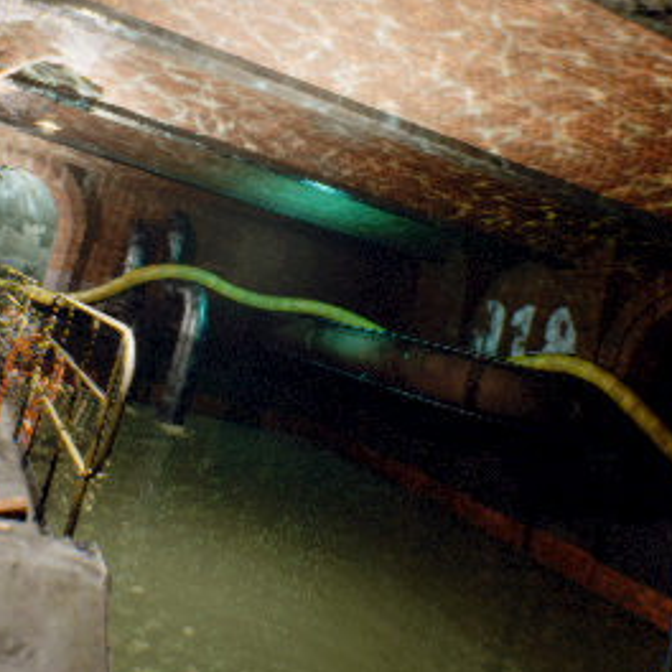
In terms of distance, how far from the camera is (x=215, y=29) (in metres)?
8.52

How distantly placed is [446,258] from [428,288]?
117 inches

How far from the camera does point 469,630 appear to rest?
1689 cm

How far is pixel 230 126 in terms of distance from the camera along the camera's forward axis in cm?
1341

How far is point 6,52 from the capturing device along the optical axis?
1168 cm

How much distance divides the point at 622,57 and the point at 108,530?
1817 centimetres

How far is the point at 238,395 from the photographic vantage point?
2286 centimetres

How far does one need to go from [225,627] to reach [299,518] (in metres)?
4.75

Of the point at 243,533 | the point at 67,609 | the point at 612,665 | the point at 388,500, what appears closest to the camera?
the point at 67,609

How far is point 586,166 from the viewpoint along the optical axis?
10669 millimetres

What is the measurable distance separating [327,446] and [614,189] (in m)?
13.5

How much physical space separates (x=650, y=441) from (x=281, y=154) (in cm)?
856

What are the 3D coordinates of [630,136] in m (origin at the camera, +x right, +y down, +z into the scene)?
(3.46, -2.42, 9.63)

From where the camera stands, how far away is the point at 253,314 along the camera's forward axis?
25083 mm

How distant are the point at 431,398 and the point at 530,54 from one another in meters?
9.78

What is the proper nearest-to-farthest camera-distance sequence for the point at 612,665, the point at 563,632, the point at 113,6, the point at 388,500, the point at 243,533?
the point at 113,6 → the point at 612,665 → the point at 563,632 → the point at 388,500 → the point at 243,533

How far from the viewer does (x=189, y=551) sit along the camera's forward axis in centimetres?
2238

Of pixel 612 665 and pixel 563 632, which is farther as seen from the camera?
pixel 563 632

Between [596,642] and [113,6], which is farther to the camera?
[596,642]

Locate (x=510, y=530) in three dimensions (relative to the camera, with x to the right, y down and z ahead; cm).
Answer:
(315, 339, 1639)

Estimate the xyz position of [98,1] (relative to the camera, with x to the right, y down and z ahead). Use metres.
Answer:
(-2.62, -3.67, 8.24)

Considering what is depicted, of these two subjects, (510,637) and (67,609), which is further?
(510,637)

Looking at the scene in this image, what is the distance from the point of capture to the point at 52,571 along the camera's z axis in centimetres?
375
